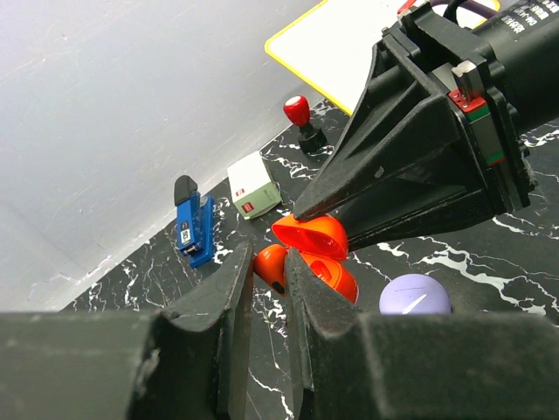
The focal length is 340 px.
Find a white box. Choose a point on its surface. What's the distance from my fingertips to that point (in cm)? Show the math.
Where the fingertips would meet: pixel (268, 255), depth ≈ 14.9 cm
White box: pixel (255, 192), depth ≈ 42.9 cm
Forward = object depth − fingertip depth = 42.9 − 14.9 = 28.0 cm
Right of the fingertips ≈ -2.0 cm
Down from the fingertips ≈ -4.3 cm
Straight-line distance = √(forward² + right² + down²) = √(28.0² + (-2.0)² + (-4.3)²) = 28.4 cm
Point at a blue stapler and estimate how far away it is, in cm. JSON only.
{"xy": [195, 209], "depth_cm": 47.5}
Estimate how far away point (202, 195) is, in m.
0.59
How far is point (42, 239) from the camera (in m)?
0.52
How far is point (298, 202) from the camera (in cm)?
17.0
